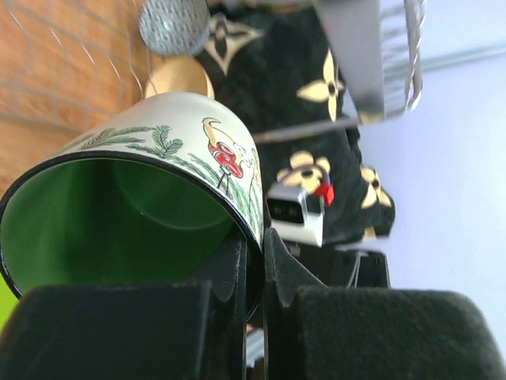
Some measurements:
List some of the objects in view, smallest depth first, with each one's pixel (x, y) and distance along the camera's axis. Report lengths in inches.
1. white electronic device: [296, 215]; 13.3 in
2. metal wire rack: [75, 65]; 15.8 in
3. beige wooden object: [176, 74]; 18.6 in
4. gray mesh ball: [167, 28]; 19.0 in
5. black patterned cloth: [273, 70]; 23.7 in

